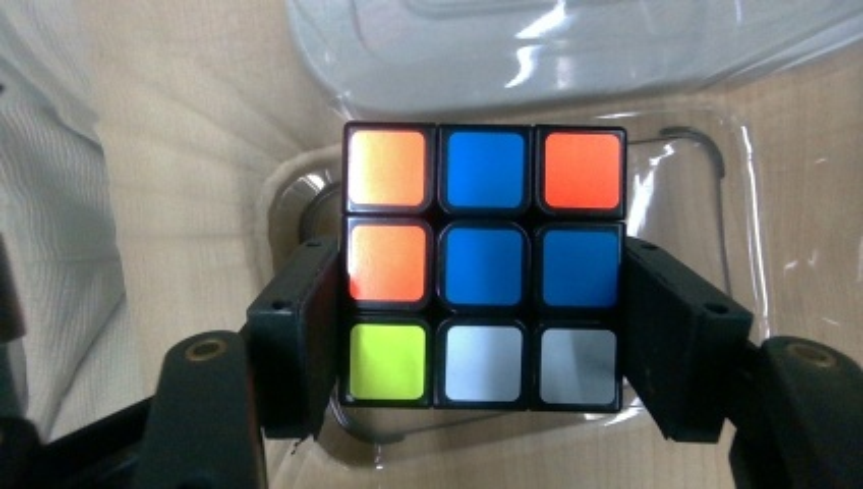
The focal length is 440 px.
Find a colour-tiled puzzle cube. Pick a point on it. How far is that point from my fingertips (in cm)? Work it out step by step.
Where the fingertips would meet: at (465, 270), depth ~ 11.2 cm
Colour-tiled puzzle cube: at (483, 208), depth ~ 9.5 cm
Ahead = object depth - fingertip depth = 9.5 - 11.2 = -1.7 cm
Right of the fingertips ~ 0.2 cm
Down from the fingertips ~ -1.4 cm
Total distance = sqrt(ahead**2 + right**2 + down**2) = sqrt((-1.7)**2 + 0.2**2 + (-1.4)**2) = 2.2 cm
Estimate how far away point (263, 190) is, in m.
0.166
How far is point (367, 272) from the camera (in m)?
0.095
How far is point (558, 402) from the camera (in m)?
0.094
